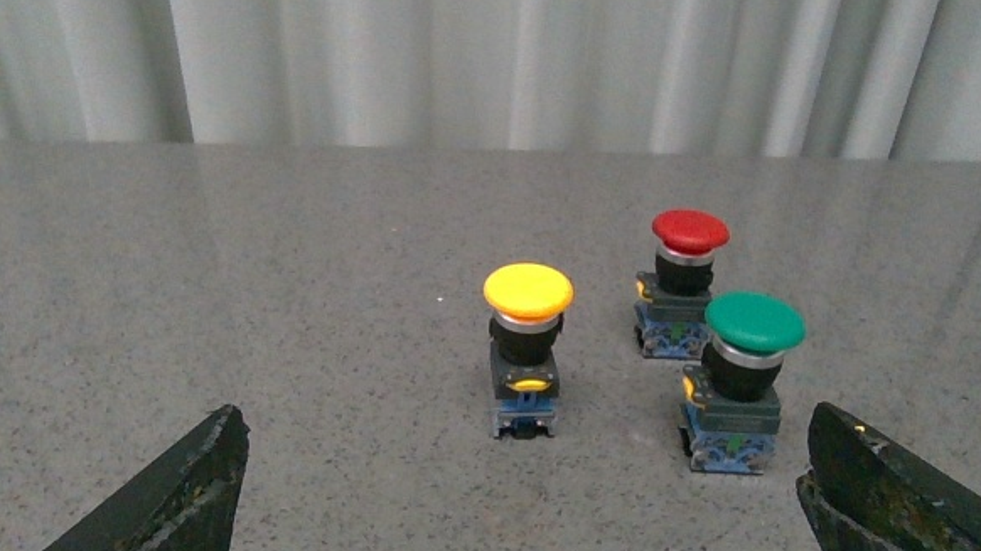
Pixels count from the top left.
Suppose the camera were aimed squarely at the green-capped button at 754,322. Which way, right or left, should it pan to center the yellow cap at 526,290?

Left

In the image, which direction should the green-capped button at 754,322 be nudged to increase its distance from the yellow cap at 526,290, left or right?

Right

